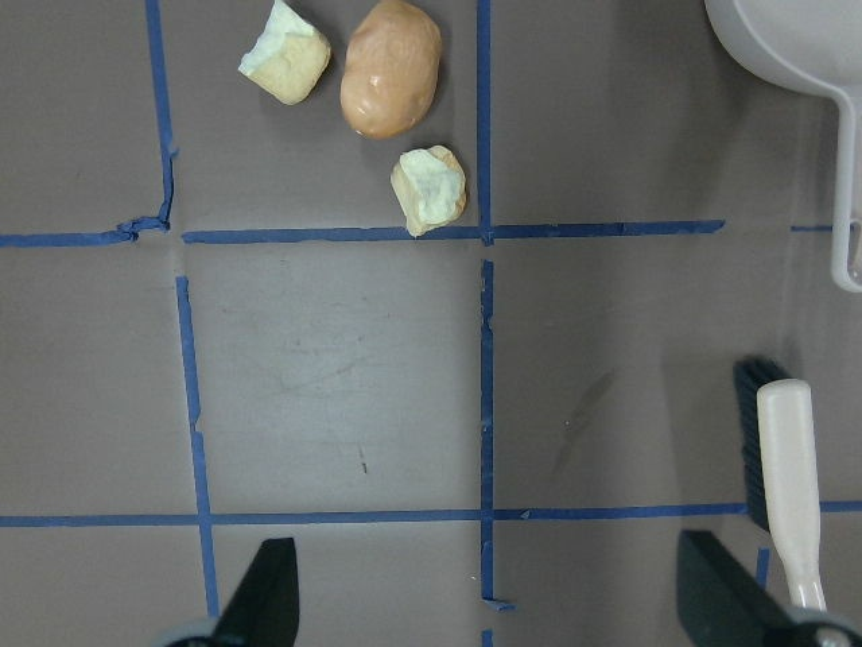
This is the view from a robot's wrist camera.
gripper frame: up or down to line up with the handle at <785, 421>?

down

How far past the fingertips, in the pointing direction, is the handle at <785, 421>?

0.296m

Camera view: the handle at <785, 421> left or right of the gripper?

right

